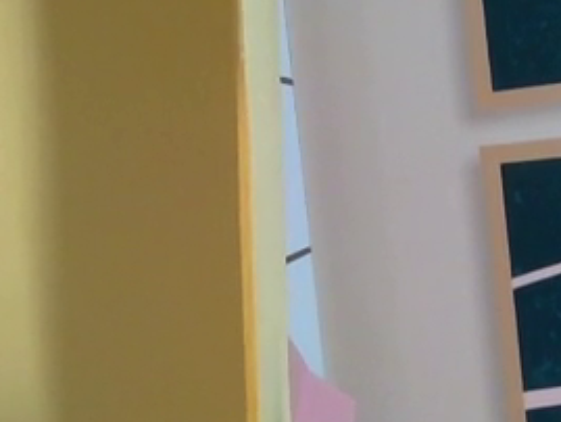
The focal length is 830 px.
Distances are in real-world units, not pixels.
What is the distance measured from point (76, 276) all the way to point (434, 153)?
1.223 ft

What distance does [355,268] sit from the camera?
530mm

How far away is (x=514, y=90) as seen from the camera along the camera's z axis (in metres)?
0.495

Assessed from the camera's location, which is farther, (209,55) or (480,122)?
(480,122)

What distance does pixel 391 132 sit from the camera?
0.517m

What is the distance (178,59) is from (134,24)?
0.041 ft

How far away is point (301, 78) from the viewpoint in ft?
1.725

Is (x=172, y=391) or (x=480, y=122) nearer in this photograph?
(x=172, y=391)

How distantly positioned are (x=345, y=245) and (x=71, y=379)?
14.74 inches

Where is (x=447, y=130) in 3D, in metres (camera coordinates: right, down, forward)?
(0.102, -0.049, 0.508)

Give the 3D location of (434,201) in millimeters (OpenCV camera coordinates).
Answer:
(95, -6, 513)

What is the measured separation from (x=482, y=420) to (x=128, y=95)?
413 mm

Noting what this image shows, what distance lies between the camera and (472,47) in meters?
0.500

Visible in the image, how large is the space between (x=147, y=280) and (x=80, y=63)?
4.7 centimetres

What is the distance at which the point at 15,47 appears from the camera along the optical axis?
17.2 centimetres

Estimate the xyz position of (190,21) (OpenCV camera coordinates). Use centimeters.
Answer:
(-1.8, -3.7, 15.9)

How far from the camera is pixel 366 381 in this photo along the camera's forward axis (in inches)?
21.01

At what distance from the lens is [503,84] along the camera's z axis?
497 millimetres

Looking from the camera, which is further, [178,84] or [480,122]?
[480,122]

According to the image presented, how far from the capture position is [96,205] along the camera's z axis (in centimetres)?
16.7

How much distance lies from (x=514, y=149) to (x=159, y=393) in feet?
1.256
